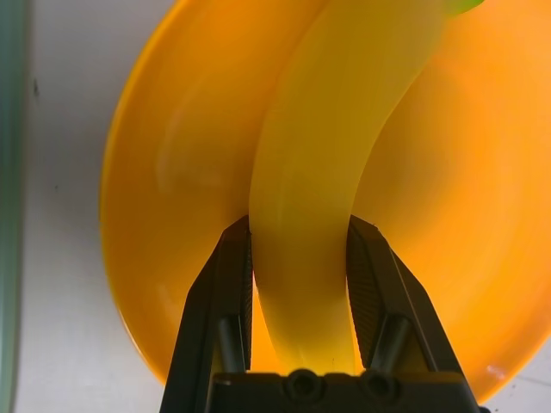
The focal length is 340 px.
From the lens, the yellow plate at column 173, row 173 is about 11 centimetres away.
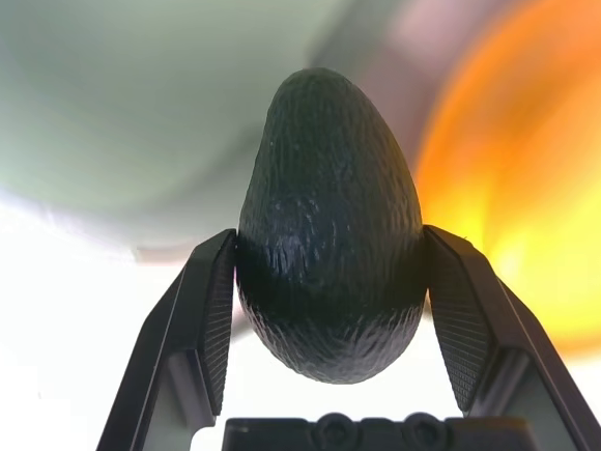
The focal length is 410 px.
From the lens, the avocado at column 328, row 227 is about 11 centimetres away.
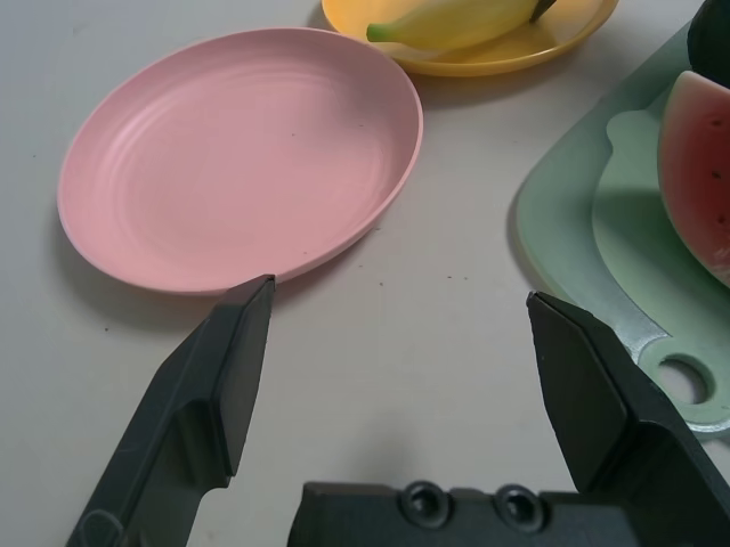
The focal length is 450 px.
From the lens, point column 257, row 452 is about 19 centimetres away.
